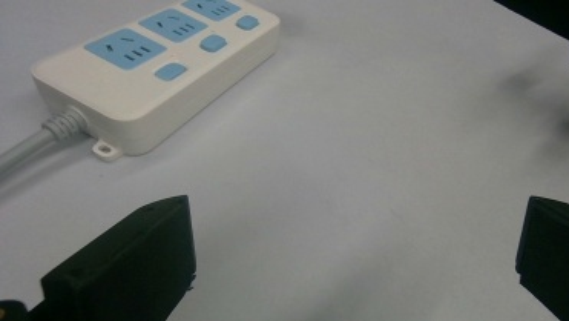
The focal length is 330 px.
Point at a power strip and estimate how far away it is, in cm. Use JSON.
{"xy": [157, 65], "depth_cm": 20.1}
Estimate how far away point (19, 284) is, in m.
0.143
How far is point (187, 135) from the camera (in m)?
0.214
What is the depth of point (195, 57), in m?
0.215
